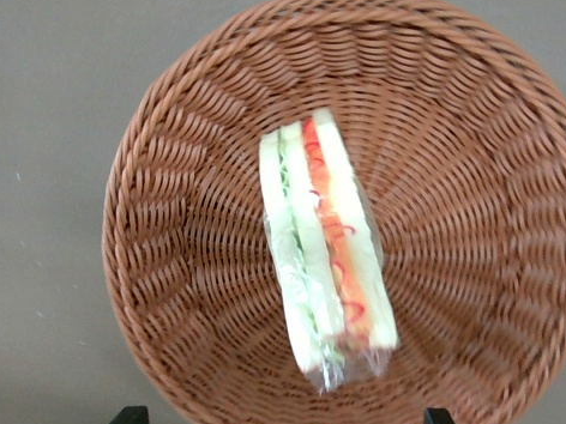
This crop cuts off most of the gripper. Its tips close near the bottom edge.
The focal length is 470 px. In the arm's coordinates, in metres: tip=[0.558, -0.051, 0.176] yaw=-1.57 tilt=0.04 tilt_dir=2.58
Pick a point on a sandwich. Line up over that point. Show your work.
Sandwich: pixel (324, 252)
Where the gripper would land: (299, 361)
Error right in the picture ≈ 0.012 m
Error up in the picture ≈ 0.045 m
Picture right, in the arm's axes = (cos(yaw), sin(yaw)) = (cos(-1.57), sin(-1.57)) = (0.001, -1.000)
Picture up, in the arm's axes = (-sin(yaw), cos(yaw)) = (1.000, 0.001)
Move = error right × picture right + error up × picture up = 0.012 × (0.001, -1.000) + 0.045 × (1.000, 0.001) = (0.045, -0.012) m
Goal = tip + move = (0.558, -0.051) + (0.045, -0.012) = (0.603, -0.063) m
Length of the move = √(0.045² + (-0.012)²) = 0.047 m
Lined up before the move (within 0.02 m)? 0.047 ≥ 0.02, so no
